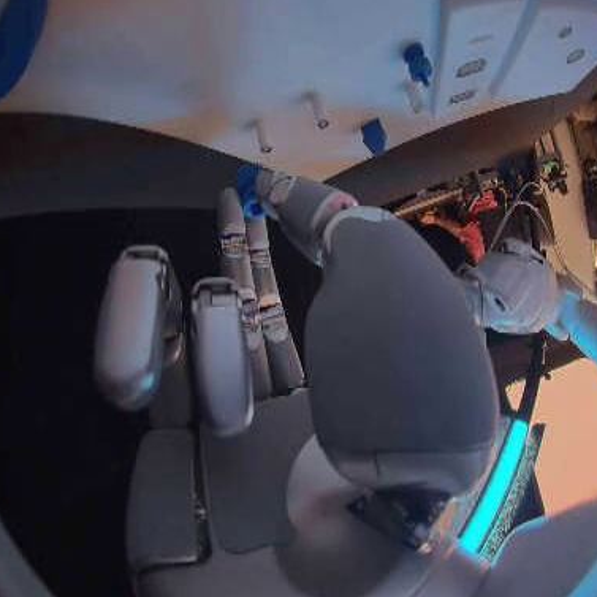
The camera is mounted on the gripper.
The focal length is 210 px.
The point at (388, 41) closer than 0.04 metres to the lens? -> no
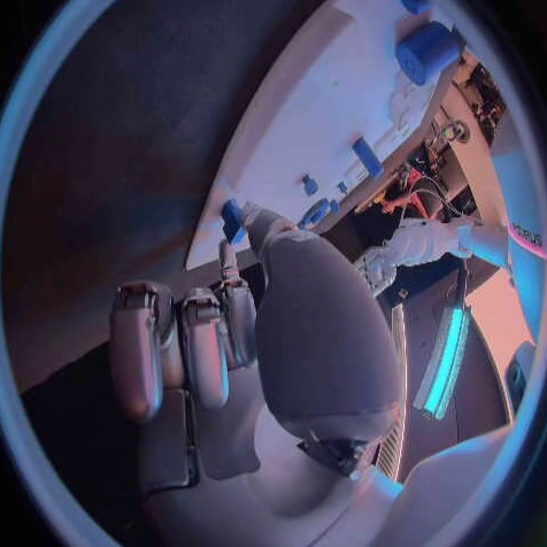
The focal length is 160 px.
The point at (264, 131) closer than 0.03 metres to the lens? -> no
